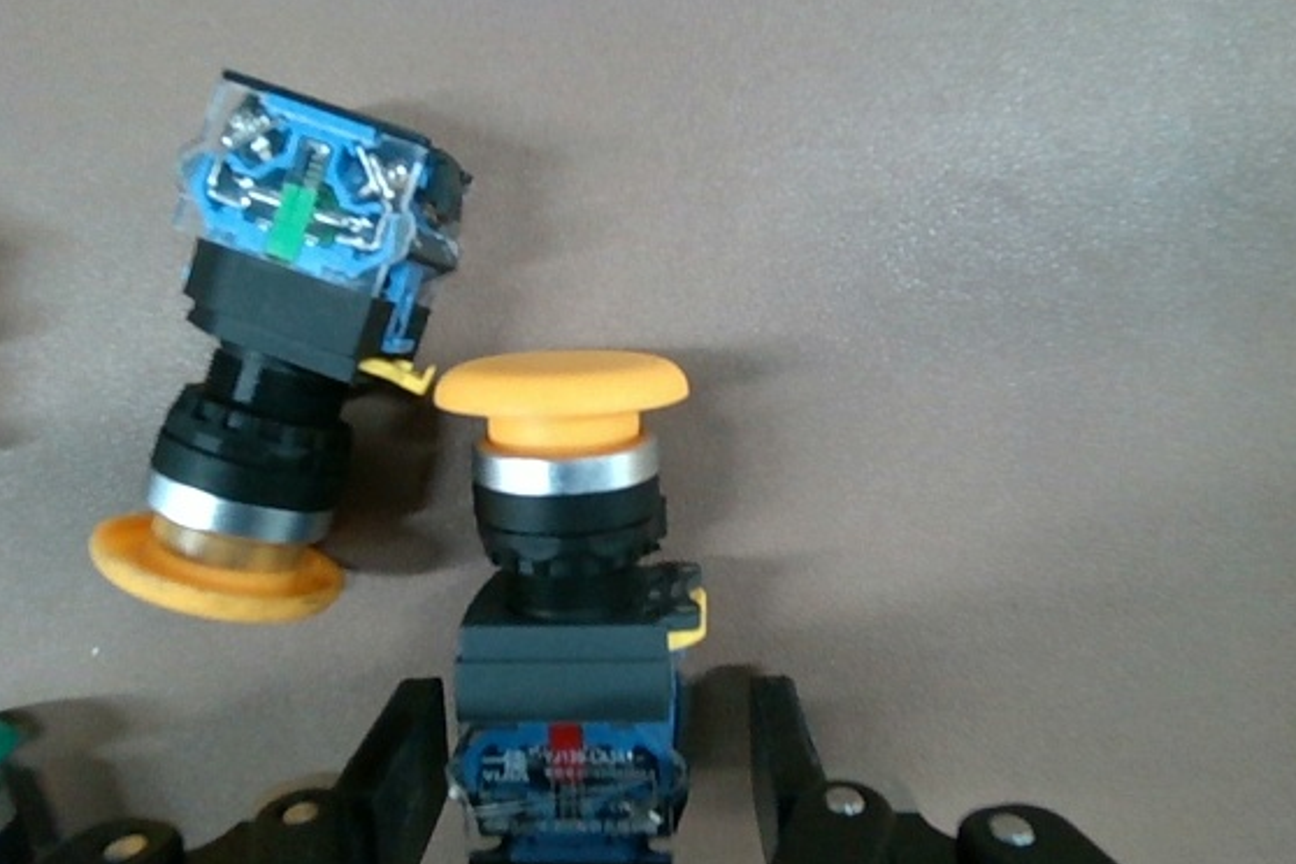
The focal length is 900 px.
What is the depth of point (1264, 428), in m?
0.152
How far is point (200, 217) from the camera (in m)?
0.134
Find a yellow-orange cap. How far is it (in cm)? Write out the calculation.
Location: (549, 402)
Opposite edges: (440, 404), (667, 404)
Size in the image = 667 − 440 = 227 px
True size ≈ 3.3 cm
Distance from the camera = focal length × true size / size in the image = 900 × 3.3 / 227 = 13.1 cm
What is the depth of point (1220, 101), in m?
0.149
